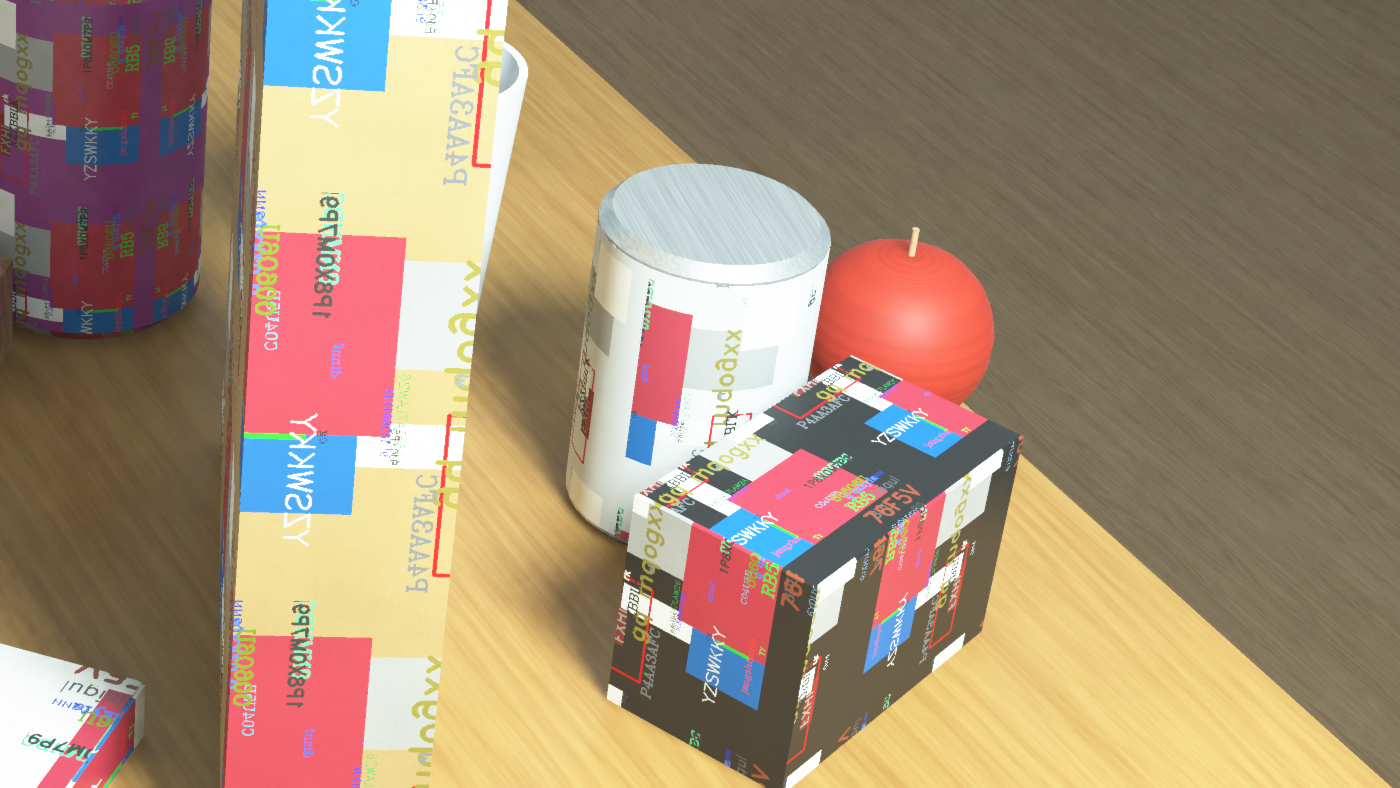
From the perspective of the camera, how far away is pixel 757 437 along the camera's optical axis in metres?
0.91

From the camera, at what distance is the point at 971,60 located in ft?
10.36

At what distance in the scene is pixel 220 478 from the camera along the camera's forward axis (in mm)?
986

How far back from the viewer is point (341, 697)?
804 millimetres

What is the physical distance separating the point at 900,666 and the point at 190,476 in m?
0.24

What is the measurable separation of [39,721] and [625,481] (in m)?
0.21

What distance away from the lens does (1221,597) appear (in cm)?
236.9

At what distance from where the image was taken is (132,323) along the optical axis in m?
1.05

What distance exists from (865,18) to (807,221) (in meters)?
2.28

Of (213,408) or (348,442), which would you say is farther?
(213,408)

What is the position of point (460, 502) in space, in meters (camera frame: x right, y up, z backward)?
(-0.079, -0.036, -0.998)

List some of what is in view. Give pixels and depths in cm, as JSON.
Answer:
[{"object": "box", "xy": [810, 570], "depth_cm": 85.6}]

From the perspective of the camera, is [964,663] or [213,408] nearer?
[964,663]

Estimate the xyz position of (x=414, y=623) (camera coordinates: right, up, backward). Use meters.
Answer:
(-0.075, -0.060, -0.794)

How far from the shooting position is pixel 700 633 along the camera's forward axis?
88.3 centimetres

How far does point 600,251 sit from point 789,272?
0.06 metres

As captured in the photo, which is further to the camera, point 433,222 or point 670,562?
point 670,562

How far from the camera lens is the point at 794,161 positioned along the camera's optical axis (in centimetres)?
291.0
